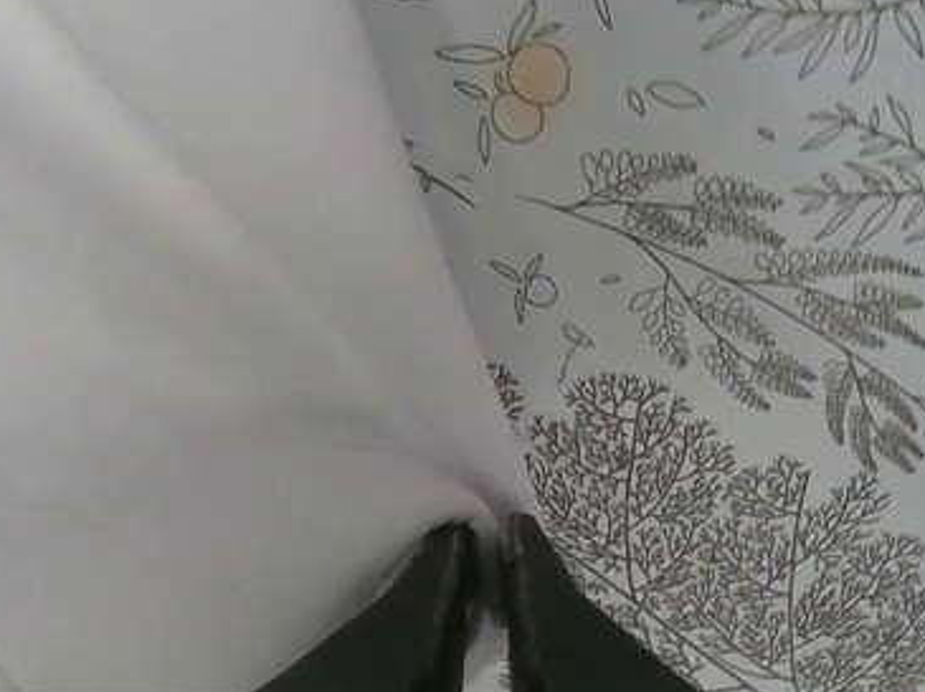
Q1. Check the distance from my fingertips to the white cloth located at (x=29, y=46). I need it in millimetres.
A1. 99 millimetres

